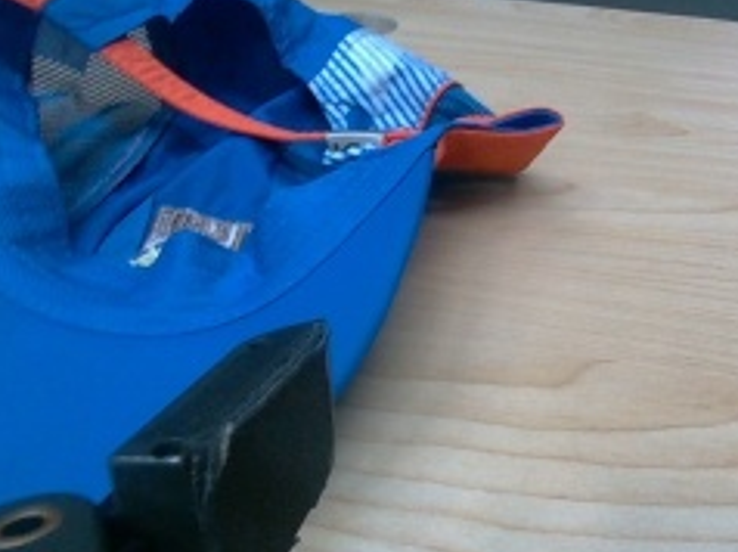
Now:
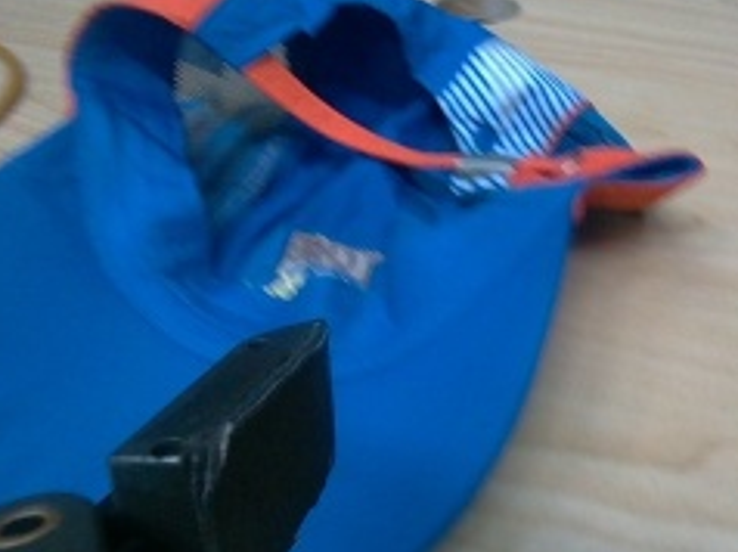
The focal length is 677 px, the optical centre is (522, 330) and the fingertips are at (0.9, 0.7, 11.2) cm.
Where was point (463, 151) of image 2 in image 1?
[335, 129]
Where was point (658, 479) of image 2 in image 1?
[536, 396]
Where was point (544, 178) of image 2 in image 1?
[410, 139]
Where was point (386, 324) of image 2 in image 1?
[254, 277]
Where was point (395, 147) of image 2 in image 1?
[266, 127]
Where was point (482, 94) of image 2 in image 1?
[352, 78]
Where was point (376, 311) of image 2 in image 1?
[245, 268]
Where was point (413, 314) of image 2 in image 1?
[280, 269]
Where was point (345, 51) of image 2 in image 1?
[213, 41]
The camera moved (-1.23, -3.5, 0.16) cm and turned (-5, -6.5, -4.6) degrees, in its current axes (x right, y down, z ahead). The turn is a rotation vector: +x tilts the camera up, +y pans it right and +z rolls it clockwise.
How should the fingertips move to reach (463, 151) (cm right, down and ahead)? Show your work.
Same point in image 1: (335, 129)
Lens distortion: small
Corrected for the turn = (335, 129) rotated by (5, 6.5, 4.6) degrees = (430, 57)
Parallax in y = 57 - 151 = -94 px
Pixels from centre = 57 - 330 = -273 px
Depth = (focal length × move down - pixels from centre × move ahead) / parallax = (677 × (-3.5) - (-273) × 0.16) / (-94) = (-2369.5 - (-43.68)) / (-94) = -2325.82 / (-94) = 24.7 cm
Right of the camera = (x - centre x) × depth / focal length = (463 - 522) × 24.7 / 677 = -2.2 cm
Down from the camera = (y - centre y) × depth / focal length = (151 - 330) × 24.7 / 677 = -6.5 cm
Offset = (right, down, depth) - fingertips = (-2.2, -6.5, 24.7) - (0.9, 0.7, 11.2) = (-3.1, -7.2, 13.5) cm
Between the fingers? no
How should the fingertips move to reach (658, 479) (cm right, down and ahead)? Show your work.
Same point in image 1: (536, 396)
Lens distortion: small
Corrected for the turn = (536, 396) rotated by (5, 6.5, 4.6) degrees = (610, 341)
Parallax in y = 341 - 479 = -138 px
Pixels from centre = 341 - 330 = 11 px
Depth = (focal length × move down - pixels from centre × move ahead) / parallax = (677 × (-3.5) - 11 × 0.16) / (-138) = (-2369.5 - 1.76) / (-138) = -2371.26 / (-138) = 17.2 cm
Right of the camera = (x - centre x) × depth / focal length = (658 - 522) × 17.2 / 677 = 3.5 cm
Down from the camera = (y - centre y) × depth / focal length = (479 - 330) × 17.2 / 677 = 3.8 cm
Offset = (right, down, depth) - fingertips = (3.5, 3.8, 17.2) - (0.9, 0.7, 11.2) = (2.6, 3.1, 6.0) cm
Between the fingers? no
